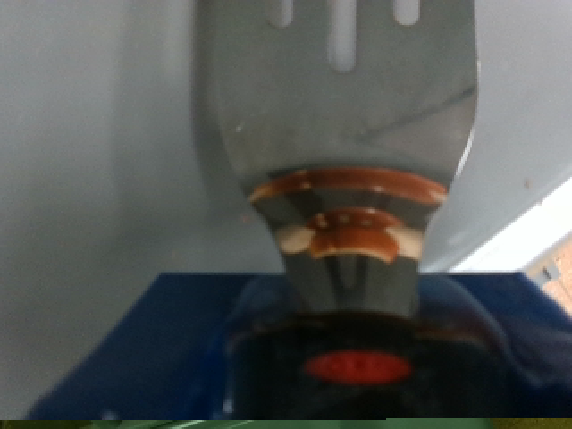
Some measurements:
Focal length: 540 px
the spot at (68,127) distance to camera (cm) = 11.3
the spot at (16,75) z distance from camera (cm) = 11.1
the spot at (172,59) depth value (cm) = 11.4
